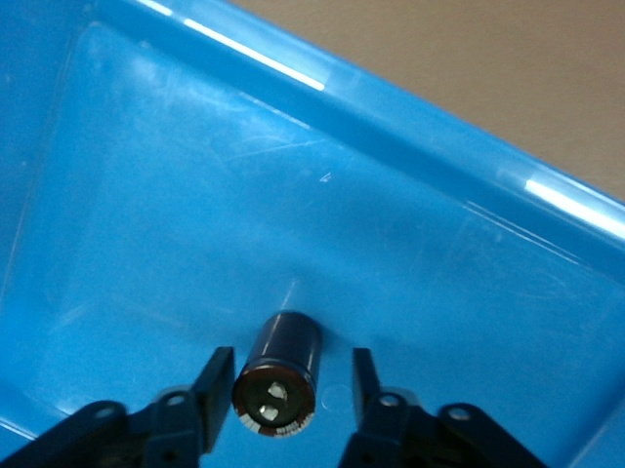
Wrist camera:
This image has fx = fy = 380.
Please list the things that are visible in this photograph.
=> The photograph shows a blue plastic tray, a dark cylindrical capacitor, a pair of black gripper fingers and a plain brown surface.
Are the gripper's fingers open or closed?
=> They are open.
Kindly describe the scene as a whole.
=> The view looks down into a blue plastic container with light scratches and bright reflections along its rim. A dark cylindrical component with two metal terminals lies inside, between two black gripper fingers. A plain brown surface is visible beyond the container's edge.
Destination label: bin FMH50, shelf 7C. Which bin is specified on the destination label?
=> Bin FMH50.
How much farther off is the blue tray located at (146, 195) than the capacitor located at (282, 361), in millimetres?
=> Approx. 34 mm.
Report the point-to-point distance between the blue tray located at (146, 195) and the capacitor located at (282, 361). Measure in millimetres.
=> Approx. 96 mm.
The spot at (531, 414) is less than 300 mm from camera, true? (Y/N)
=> Y.
